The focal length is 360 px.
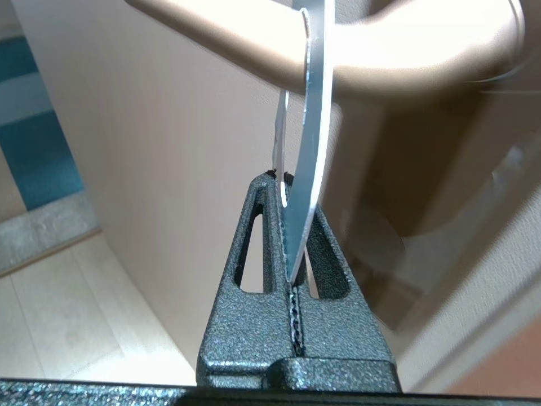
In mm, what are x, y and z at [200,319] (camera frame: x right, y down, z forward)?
(-123, 204, 631)

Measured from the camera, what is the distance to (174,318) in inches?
32.51

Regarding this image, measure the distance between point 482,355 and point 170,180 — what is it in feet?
1.126

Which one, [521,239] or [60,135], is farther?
[60,135]

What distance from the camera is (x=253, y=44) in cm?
8.8

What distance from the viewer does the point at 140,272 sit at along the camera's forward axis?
93.2 centimetres

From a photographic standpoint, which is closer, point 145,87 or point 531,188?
point 531,188

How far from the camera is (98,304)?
1095 mm

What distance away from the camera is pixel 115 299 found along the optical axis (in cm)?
111.5

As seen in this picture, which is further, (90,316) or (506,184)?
(90,316)

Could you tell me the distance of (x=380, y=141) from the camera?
0.509ft

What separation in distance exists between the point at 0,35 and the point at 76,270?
2173 mm

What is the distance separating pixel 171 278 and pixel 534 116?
631 mm

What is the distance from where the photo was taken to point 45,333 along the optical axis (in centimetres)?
102.2

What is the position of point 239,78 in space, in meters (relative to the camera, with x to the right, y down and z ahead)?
(-0.021, -0.082, 0.236)

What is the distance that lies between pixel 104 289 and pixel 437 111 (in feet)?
3.949

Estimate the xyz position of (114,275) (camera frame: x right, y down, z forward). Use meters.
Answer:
(-0.518, 0.239, 1.169)

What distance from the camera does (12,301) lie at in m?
1.074

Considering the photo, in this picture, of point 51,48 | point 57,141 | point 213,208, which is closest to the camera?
point 213,208

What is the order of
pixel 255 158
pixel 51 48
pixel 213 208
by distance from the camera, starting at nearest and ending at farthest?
pixel 255 158
pixel 213 208
pixel 51 48

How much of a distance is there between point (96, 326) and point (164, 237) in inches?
26.71

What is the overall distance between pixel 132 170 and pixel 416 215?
1.551 feet

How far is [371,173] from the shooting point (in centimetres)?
16.6
